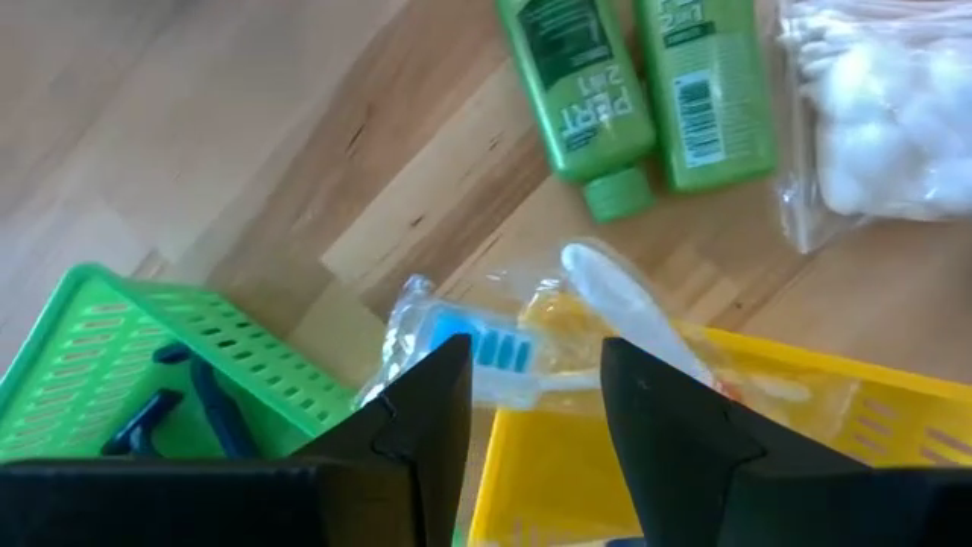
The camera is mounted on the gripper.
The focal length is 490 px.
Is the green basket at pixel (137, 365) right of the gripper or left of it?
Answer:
left
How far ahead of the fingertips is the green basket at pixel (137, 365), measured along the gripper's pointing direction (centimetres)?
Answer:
7.9 centimetres
